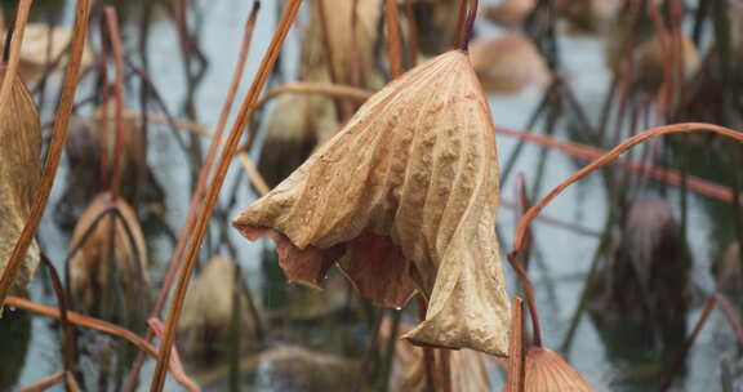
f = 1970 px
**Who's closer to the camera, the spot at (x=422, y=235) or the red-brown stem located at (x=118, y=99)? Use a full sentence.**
Comparing the spot at (x=422, y=235) and the red-brown stem located at (x=118, y=99), the smaller distance from the camera belongs to the spot at (x=422, y=235).

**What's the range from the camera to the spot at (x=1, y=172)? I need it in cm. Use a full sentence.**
The range from the camera to the spot at (x=1, y=172) is 182.4cm.

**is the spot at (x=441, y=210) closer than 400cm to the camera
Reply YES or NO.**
YES.

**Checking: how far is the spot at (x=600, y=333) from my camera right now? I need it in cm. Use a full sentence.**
Along the camera's viewing axis, the spot at (x=600, y=333) is 304.6cm out.

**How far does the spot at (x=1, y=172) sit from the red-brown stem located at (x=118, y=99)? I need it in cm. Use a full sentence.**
The spot at (x=1, y=172) lies at a distance from the red-brown stem located at (x=118, y=99) of about 65.3cm.

